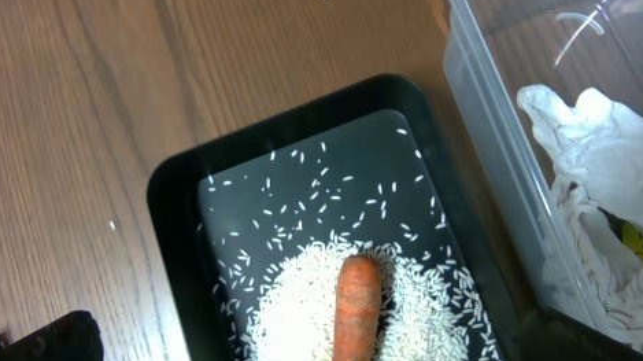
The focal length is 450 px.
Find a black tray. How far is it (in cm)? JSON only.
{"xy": [350, 120], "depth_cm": 30.9}
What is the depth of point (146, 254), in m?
0.325
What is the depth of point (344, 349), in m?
0.269
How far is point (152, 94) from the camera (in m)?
0.342
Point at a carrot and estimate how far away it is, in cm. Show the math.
Location: (359, 287)
Endpoints: (334, 337), (374, 341)
Size in the image = sqrt((374 - 334)^2 + (341 - 337)^2) = 40 px
Actual size: about 2.4 cm
Depth = focal length * actual size / size in the image = 450 * 2.4 / 40 = 27.0 cm
